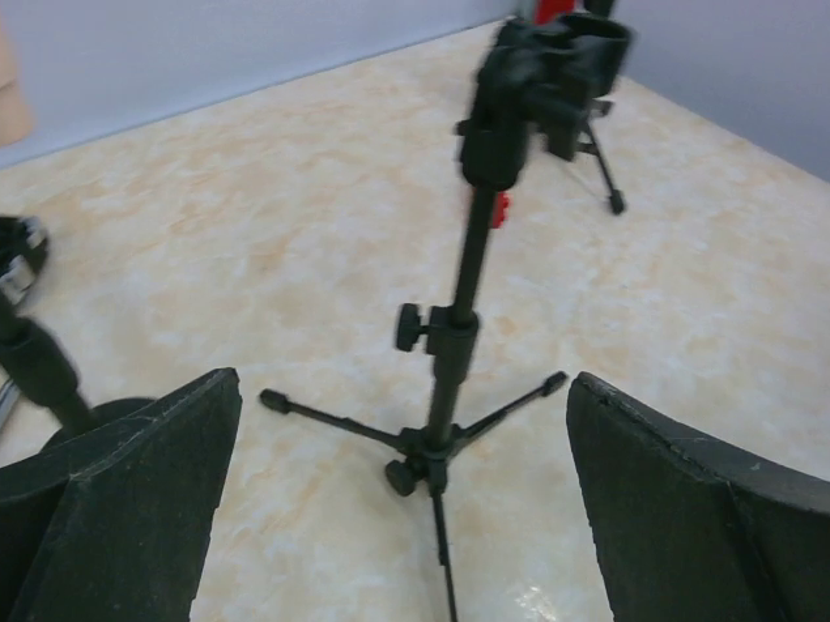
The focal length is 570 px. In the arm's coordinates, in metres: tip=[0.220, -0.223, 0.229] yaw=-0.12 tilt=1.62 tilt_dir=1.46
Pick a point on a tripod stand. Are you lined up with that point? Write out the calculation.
Tripod stand: pixel (540, 75)
Where the gripper would land if lowered vertically: (381, 618)
Gap right in the picture ≈ 0.037 m
Gap up in the picture ≈ 0.069 m
Picture right, in the arm's axes = (cos(yaw), sin(yaw)) = (cos(-0.12), sin(-0.12)) = (0.993, -0.120)
Picture up, in the arm's axes = (-sin(yaw), cos(yaw)) = (0.120, 0.993)
Move = gap right · picture right + gap up · picture up = 0.037 · (0.993, -0.120) + 0.069 · (0.120, 0.993) = (0.045, 0.064) m
New position = tip + move = (0.220, -0.223) + (0.045, 0.064) = (0.265, -0.159) m
Distance to move = √(0.045² + 0.064²) = 0.078 m
Lined up (within 0.02 m)? 0.078 ≥ 0.02, so no
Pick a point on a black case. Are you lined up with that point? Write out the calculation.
Black case: pixel (12, 235)
Where the gripper would land if lowered vertically: (381, 618)
Gap right in the picture ≈ -0.294 m
Gap up in the picture ≈ 0.251 m
Picture right, in the arm's axes = (cos(yaw), sin(yaw)) = (cos(-0.12), sin(-0.12)) = (0.993, -0.120)
Picture up, in the arm's axes = (-sin(yaw), cos(yaw)) = (0.120, 0.993)
Move = gap right · picture right + gap up · picture up = -0.294 · (0.993, -0.120) + 0.251 · (0.120, 0.993) = (-0.262, 0.285) m
New position = tip + move = (0.220, -0.223) + (-0.262, 0.285) = (-0.042, 0.062) m
Distance to move = √((-0.262)² + 0.285²) = 0.387 m
Lined up (within 0.02 m)? 0.387 ≥ 0.02, so no
